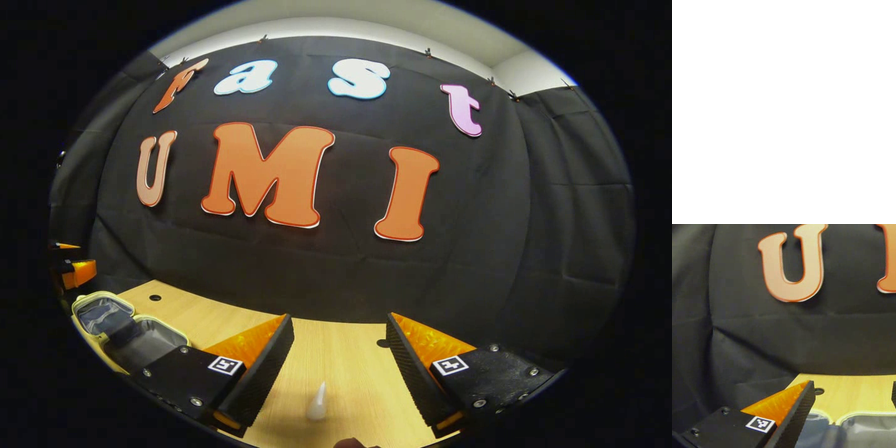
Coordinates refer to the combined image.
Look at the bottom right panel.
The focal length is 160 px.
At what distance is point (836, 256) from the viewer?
47.6cm

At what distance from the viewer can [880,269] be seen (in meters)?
0.42

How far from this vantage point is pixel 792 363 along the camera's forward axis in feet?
2.52

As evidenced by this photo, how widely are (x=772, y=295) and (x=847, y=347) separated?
39.7 cm

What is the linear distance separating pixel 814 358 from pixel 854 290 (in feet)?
1.23

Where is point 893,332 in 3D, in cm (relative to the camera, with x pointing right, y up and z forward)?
(38.7, 0.6, 47.8)

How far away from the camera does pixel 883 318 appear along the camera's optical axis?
1.564ft

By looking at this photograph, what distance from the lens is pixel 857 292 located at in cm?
48.7

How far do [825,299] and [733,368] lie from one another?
1.977 ft

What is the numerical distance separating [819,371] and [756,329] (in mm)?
370

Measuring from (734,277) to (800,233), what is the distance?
39.9 centimetres

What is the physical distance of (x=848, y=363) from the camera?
63.0 cm

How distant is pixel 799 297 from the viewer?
61.4 cm

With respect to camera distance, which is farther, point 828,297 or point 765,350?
point 765,350

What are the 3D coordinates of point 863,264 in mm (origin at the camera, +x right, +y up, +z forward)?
(247, 275, 439)

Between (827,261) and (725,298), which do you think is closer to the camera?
(827,261)

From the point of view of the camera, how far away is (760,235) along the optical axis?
61.6 centimetres

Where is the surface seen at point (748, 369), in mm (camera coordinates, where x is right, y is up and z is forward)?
(-193, -190, 818)

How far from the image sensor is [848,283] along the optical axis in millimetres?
492

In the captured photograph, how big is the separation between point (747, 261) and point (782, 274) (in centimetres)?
22.7
